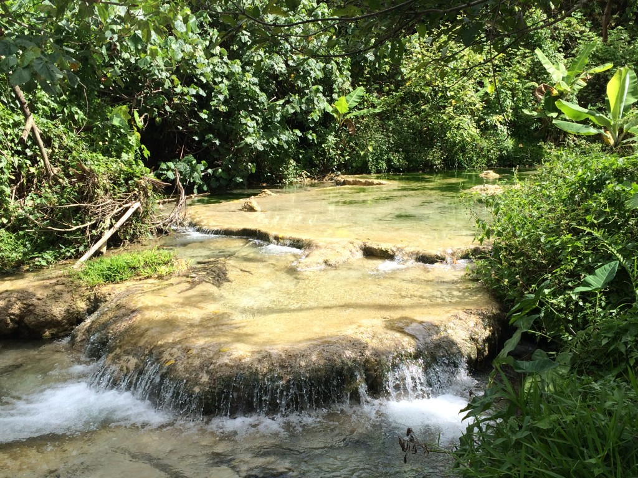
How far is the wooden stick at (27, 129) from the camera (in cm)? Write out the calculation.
Opposite edges: (32, 115), (22, 140)
Physical size ≈ 36.3 cm
Size in pixels = √((32 − 22)² + (140 − 115)²) = 27 px
Focal length ≈ 550 px
Distance = focal length × physical size ÷ size in pixels = 550 × 36.3 ÷ 27 = 739.4 cm
